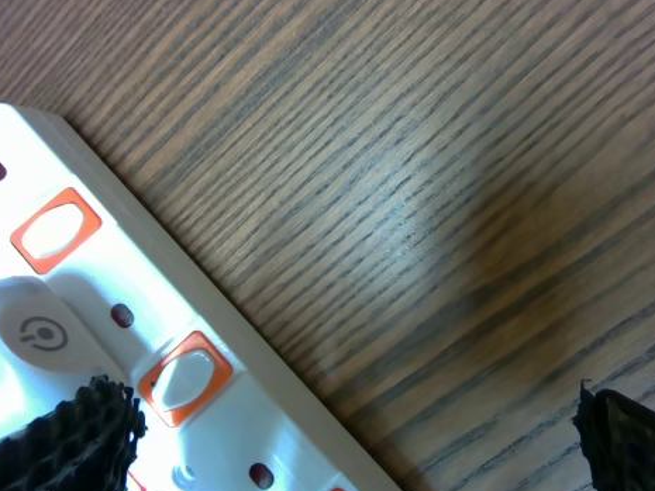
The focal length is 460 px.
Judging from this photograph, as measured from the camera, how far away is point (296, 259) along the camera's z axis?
5.34 inches

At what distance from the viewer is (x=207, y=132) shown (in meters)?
0.141

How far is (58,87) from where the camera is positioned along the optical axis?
156 mm

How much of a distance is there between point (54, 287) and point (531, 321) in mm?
127

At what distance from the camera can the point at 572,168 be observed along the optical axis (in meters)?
0.113

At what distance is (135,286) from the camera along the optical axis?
0.127 meters

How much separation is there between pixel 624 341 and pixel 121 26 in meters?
0.173

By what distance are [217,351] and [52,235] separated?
0.055 m

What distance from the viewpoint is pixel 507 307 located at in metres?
0.119

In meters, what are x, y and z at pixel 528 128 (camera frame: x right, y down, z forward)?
(0.053, -0.031, 0.115)

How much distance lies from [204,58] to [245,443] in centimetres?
11.0

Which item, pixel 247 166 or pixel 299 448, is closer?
pixel 299 448

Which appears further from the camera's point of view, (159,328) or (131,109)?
(131,109)

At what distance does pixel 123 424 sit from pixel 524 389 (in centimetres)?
9.7

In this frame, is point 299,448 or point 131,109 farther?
point 131,109

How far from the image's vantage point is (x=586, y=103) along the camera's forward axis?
0.111 meters

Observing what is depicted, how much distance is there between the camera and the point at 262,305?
0.458 feet

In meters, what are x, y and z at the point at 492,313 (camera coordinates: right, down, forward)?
(0.045, 0.018, 0.120)

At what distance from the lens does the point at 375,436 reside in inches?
5.19

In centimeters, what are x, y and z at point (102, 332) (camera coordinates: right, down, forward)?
(-5.8, 2.3, 12.4)

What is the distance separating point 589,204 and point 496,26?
0.173ft
